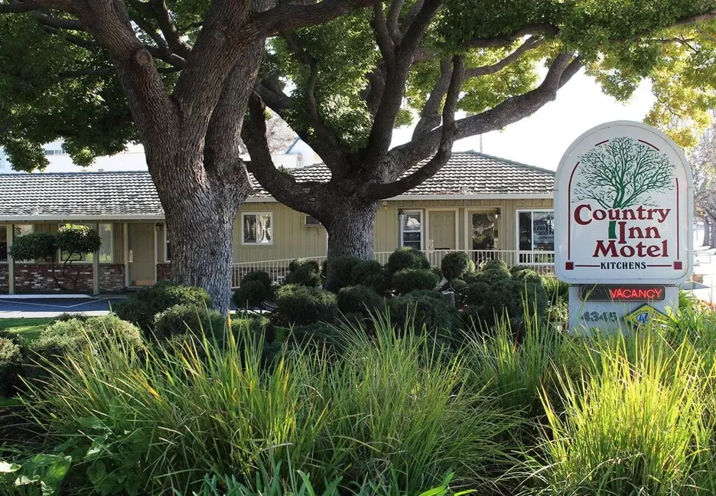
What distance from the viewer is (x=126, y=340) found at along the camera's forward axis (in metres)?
5.39

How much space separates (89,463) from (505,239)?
19.0 metres

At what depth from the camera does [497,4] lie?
1001 cm

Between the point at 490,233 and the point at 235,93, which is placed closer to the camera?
the point at 235,93

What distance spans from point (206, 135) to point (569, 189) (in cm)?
508

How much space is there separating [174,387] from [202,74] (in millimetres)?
5884

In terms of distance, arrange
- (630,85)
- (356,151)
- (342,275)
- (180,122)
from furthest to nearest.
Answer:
(630,85)
(356,151)
(342,275)
(180,122)

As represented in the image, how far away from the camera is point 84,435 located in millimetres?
3635

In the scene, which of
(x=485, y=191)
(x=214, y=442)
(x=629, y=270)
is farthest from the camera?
(x=485, y=191)

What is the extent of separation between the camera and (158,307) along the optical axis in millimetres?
7184

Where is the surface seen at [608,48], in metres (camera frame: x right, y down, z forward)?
(3.38, -2.68, 9.59)

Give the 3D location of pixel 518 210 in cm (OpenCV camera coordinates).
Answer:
(487, -114, 2156)

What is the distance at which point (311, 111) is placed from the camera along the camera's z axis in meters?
12.3

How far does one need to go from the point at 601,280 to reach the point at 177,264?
5.29 m

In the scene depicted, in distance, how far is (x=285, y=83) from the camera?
1459cm

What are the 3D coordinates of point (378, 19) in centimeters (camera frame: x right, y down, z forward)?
(34, -376, 1173)

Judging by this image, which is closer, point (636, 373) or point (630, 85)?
point (636, 373)

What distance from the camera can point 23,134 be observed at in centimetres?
1480

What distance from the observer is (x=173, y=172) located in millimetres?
9070

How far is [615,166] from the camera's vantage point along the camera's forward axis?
744 cm

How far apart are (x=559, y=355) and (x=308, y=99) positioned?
828 cm

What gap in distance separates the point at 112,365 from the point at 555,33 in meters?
8.21

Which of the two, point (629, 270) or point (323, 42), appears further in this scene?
point (323, 42)
